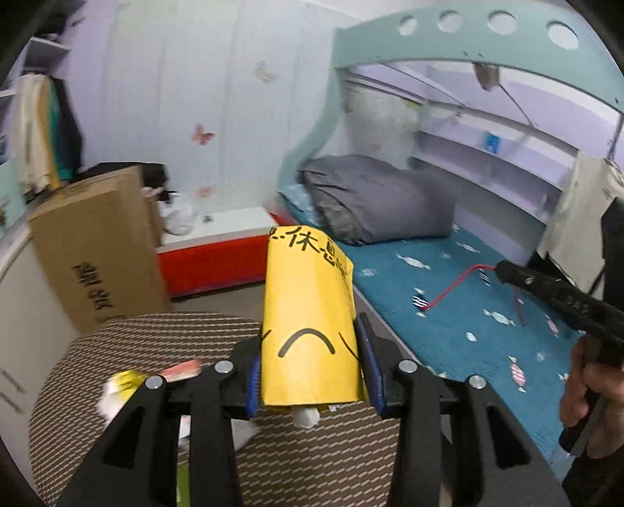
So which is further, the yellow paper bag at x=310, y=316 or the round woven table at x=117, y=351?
It's the round woven table.
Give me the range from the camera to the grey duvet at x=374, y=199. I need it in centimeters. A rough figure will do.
Close to 113 cm.
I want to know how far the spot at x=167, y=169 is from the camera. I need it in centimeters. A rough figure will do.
It's 114 cm away.
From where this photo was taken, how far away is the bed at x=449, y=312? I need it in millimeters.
Approximately 828 mm.
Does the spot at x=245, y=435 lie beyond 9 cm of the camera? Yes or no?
Yes.
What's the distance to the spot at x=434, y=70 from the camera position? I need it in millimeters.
1348 mm, roughly.
